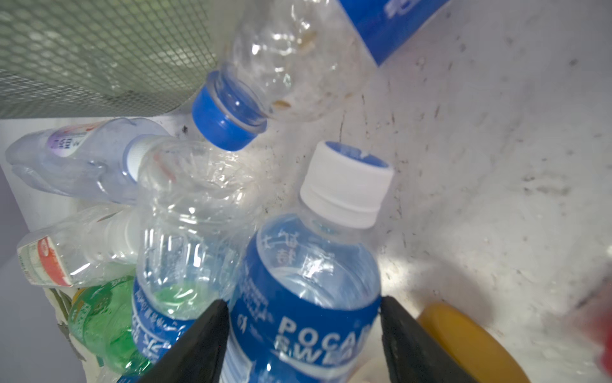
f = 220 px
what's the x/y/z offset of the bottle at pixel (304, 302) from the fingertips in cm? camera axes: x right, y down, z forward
(0.2, -1.3, -2.1)

